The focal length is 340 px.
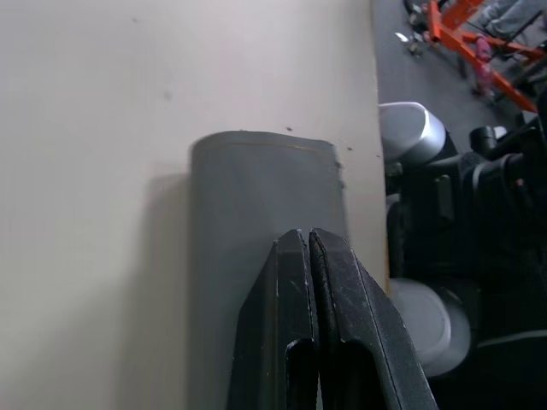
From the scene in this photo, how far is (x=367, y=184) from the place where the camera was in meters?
0.183

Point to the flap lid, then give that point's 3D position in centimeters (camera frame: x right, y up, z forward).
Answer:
(257, 189), at (-0.7, 0.6, 11.3)

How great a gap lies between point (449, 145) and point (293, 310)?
0.390m

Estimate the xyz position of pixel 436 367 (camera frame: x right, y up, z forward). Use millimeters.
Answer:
(133, -134, 279)

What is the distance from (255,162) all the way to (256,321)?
6.4 cm

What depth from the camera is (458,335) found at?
0.276m

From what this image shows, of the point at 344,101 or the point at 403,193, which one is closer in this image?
the point at 344,101

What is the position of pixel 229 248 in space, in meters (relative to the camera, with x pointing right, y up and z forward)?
(-0.015, -0.012, 0.104)

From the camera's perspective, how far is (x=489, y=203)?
0.905 ft

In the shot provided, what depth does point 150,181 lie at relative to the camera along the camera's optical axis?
132 millimetres

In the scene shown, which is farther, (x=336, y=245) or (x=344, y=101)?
(x=344, y=101)

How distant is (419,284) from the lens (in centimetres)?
31.2

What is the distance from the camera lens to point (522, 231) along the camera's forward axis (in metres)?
0.259

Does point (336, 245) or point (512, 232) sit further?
point (512, 232)

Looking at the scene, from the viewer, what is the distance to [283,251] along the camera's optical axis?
0.079m

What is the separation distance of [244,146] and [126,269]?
0.059 meters

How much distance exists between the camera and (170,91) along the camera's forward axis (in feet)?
0.505
